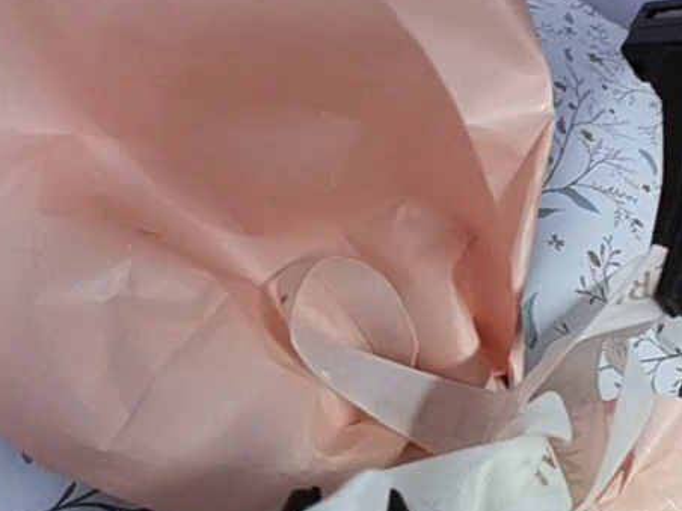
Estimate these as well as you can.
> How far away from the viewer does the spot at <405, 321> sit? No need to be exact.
Around 0.15 m
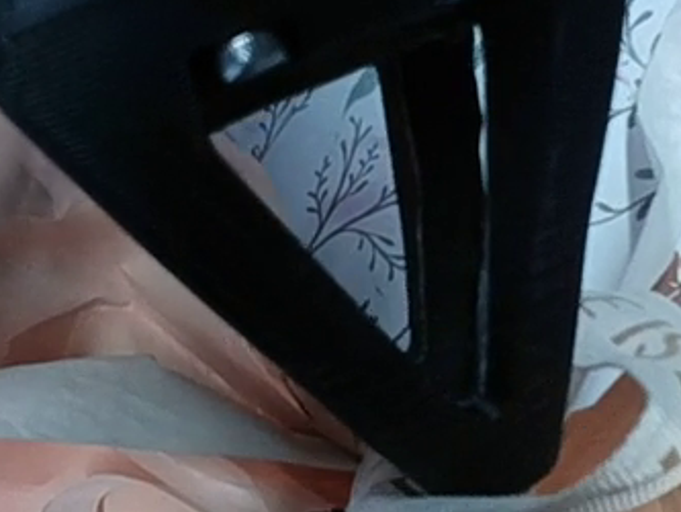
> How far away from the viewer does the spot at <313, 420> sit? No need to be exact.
Around 0.15 m
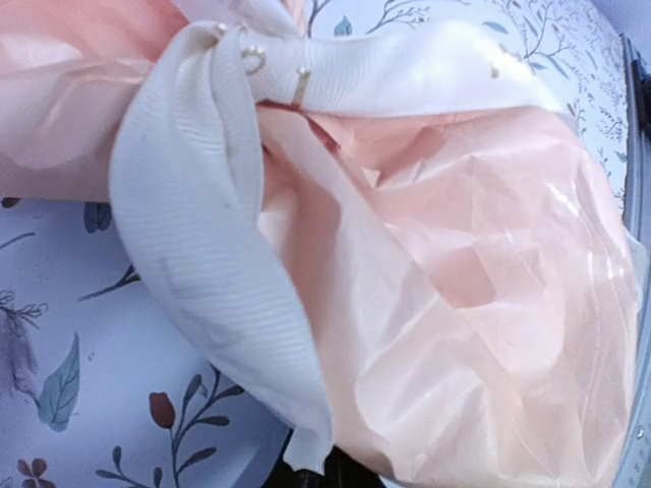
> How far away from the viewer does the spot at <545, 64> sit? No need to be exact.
Around 0.20 m
